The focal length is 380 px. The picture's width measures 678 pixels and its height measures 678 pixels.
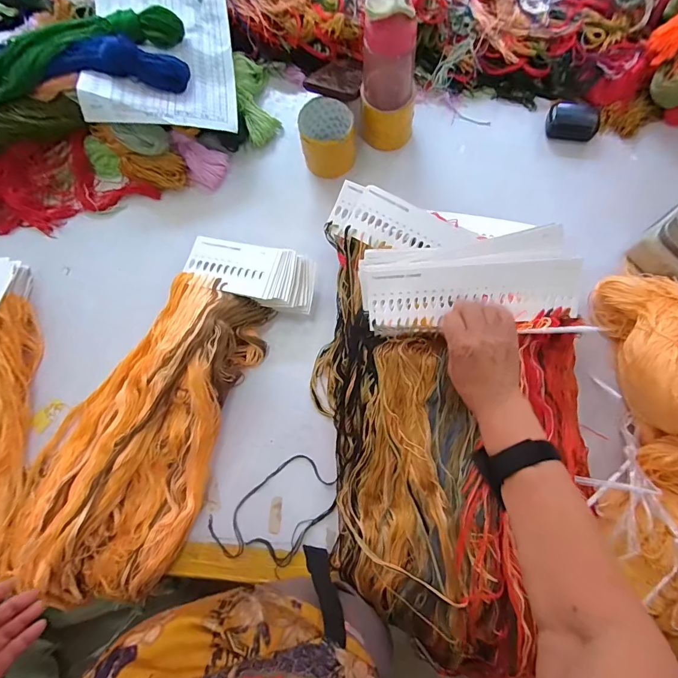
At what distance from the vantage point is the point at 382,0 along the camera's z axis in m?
0.456

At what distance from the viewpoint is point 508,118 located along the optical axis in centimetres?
63.2

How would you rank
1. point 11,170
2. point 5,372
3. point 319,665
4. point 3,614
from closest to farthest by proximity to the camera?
point 319,665 → point 3,614 → point 5,372 → point 11,170

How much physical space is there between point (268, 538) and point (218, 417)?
0.178m

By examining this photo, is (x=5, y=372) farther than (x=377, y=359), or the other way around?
(x=5, y=372)

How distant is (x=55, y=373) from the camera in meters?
0.619

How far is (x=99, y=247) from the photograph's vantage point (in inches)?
25.62

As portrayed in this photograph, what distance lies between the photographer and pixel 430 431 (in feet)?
1.510

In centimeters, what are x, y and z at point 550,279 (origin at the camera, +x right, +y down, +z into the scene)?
(26.7, -7.4, 46.5)

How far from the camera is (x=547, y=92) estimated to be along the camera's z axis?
0.636 meters

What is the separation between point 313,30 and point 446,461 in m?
0.697

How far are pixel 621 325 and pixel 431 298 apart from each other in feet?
0.917

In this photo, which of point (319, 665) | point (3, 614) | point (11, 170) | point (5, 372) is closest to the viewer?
point (319, 665)

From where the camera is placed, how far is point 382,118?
587 mm

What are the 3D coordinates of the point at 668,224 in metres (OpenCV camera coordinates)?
(0.456, -0.157, 0.504)

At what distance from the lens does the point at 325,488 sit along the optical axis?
0.524 m

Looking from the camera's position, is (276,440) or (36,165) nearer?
(276,440)

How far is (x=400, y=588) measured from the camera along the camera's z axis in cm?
43.8

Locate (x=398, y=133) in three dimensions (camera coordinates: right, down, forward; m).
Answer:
(0.098, -0.324, 0.610)

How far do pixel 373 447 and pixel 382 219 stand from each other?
1.026 ft

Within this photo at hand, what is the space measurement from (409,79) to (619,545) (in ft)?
2.148

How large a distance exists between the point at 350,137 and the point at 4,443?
0.659 metres

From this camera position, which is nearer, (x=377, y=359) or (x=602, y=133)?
(x=377, y=359)
